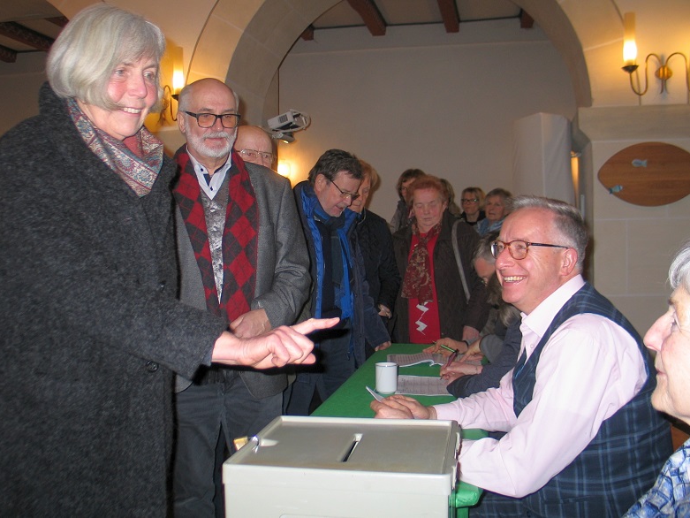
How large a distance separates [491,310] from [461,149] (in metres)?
5.84

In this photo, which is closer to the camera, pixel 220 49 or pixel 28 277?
pixel 28 277

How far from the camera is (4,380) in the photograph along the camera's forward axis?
109 cm

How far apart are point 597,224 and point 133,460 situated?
11.5 ft

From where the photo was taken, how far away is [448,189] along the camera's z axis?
4688mm

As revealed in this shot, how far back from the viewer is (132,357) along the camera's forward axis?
1.20 meters

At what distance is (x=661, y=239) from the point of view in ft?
12.9

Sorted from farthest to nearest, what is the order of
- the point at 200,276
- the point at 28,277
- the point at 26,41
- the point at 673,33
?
the point at 26,41, the point at 673,33, the point at 200,276, the point at 28,277

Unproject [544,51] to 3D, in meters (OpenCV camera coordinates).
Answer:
(2.76, -2.86, 8.23)

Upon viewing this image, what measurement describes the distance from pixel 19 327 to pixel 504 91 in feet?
26.8

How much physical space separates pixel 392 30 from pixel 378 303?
6001 millimetres

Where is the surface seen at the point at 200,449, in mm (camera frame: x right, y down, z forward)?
(-507, 666, 2079)

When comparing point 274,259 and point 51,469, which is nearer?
point 51,469

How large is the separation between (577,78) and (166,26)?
9.60 feet

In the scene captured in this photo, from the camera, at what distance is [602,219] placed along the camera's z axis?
3952 millimetres

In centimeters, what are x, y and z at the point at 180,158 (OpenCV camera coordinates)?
(-61, -37, 220)

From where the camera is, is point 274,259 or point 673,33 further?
point 673,33

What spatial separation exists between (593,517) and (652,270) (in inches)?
111

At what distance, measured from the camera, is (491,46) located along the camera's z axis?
8.35 metres

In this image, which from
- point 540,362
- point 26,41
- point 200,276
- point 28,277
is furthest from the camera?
point 26,41

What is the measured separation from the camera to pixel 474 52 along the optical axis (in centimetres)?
840

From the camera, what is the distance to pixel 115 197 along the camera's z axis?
1.21 metres

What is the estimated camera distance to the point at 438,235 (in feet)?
12.9
